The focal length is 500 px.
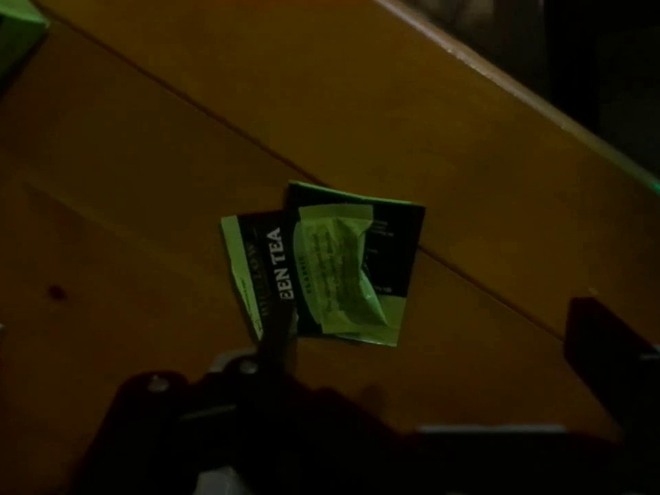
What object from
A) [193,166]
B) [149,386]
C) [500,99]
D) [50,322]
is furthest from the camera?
[50,322]

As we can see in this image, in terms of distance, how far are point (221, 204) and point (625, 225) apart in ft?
0.636

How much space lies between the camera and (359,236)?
0.237m

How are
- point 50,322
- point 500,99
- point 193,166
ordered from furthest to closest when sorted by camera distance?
point 50,322 → point 193,166 → point 500,99

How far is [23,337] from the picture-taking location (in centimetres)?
28.2

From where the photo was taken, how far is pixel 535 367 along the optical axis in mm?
256

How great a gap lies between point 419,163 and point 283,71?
0.076 metres

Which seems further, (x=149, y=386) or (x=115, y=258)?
(x=115, y=258)

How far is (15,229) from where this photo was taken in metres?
0.267

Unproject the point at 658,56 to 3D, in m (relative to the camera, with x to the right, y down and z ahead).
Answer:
(0.549, -0.320, 0.837)

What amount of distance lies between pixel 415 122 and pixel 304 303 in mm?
105

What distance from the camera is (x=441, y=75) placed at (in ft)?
0.739

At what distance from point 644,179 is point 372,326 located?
143 millimetres

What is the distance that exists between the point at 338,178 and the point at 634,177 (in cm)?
13.5

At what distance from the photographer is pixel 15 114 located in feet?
0.824

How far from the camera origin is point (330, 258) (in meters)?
0.249

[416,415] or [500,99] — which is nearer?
[500,99]

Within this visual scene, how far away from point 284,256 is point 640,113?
0.854m

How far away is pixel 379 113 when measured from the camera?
0.233 metres

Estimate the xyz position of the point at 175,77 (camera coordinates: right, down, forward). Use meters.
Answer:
(-0.072, -0.080, 0.239)

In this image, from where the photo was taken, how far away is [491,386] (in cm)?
26.1

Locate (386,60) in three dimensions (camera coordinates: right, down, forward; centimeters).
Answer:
(2.5, -8.4, 22.6)

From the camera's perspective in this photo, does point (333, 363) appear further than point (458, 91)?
Yes
